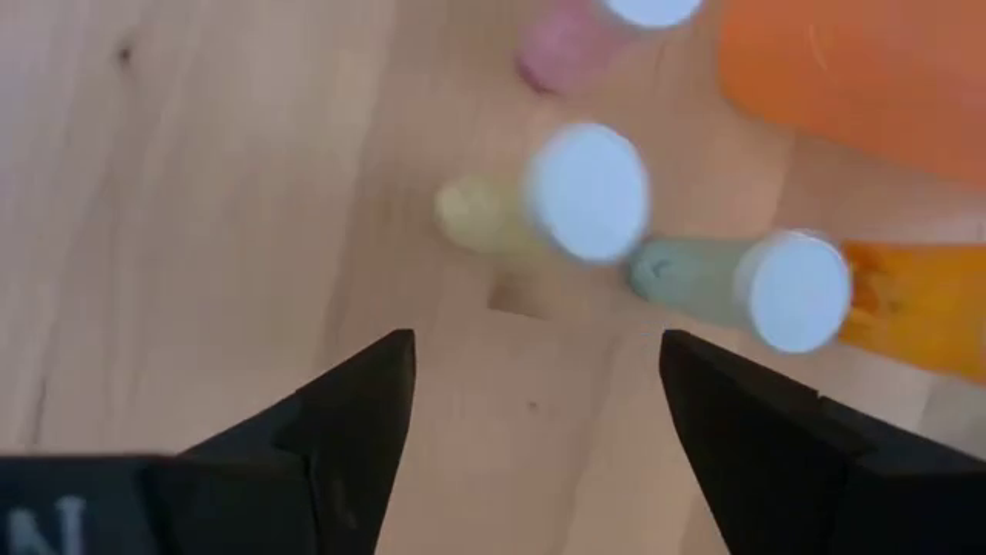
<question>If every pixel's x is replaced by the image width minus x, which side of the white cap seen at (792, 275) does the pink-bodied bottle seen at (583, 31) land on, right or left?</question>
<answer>right</answer>
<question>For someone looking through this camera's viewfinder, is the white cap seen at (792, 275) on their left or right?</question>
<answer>right</answer>
